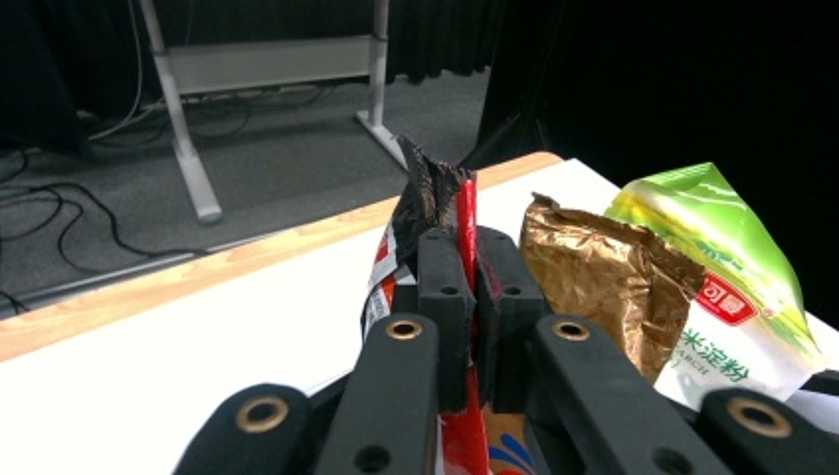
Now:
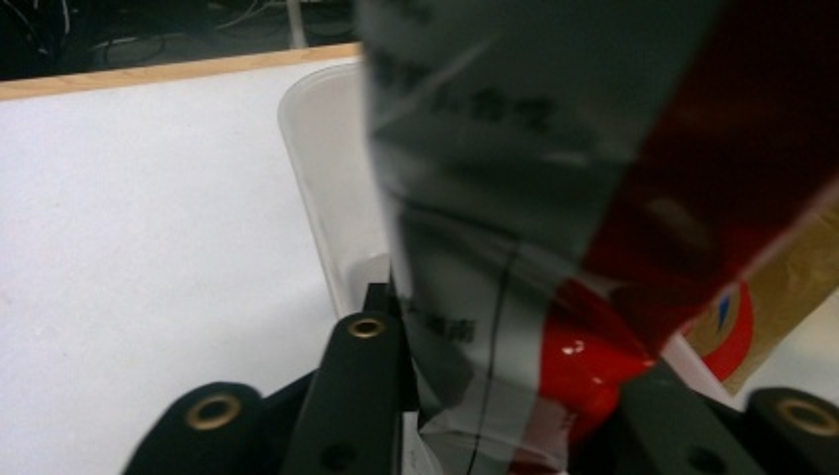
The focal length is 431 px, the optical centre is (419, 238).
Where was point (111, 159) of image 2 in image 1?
[82, 424]
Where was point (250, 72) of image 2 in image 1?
[189, 299]
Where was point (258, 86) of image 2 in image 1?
[199, 313]
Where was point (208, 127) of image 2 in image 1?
[165, 369]
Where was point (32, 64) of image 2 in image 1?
out of view
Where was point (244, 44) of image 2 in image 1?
[125, 153]
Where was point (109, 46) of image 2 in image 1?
out of view
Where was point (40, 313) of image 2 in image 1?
out of view
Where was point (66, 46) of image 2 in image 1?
out of view
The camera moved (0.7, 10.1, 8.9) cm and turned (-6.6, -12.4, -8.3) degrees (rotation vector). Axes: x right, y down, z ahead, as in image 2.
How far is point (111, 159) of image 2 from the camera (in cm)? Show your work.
Match in image 1: (82, 424)
Lens distortion: small
Corrected for the turn = (82, 424) rotated by (6.6, 12.4, 8.3) degrees = (205, 312)
Parallax in y = 312 - 159 = 153 px
Pixels from centre = 312 - 238 = 74 px
Depth = (focal length × move down - pixels from centre × move ahead) / parallax = (431 × 10.1 - 74 × 8.9) / 153 = (4353.1 - 658.6) / 153 = 3694.5 / 153 = 24.1 cm
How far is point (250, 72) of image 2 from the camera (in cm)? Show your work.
Match in image 1: (189, 299)
Lens distortion: small
Corrected for the turn = (189, 299) rotated by (6.6, 12.4, 8.3) degrees = (296, 222)
Parallax in y = 222 - 72 = 150 px
Pixels from centre = 222 - 238 = -16 px
Depth = (focal length × move down - pixels from centre × move ahead) / parallax = (431 × 10.1 - (-16) × 8.9) / 150 = (4353.1 - (-142.4)) / 150 = 4495.5 / 150 = 30.0 cm
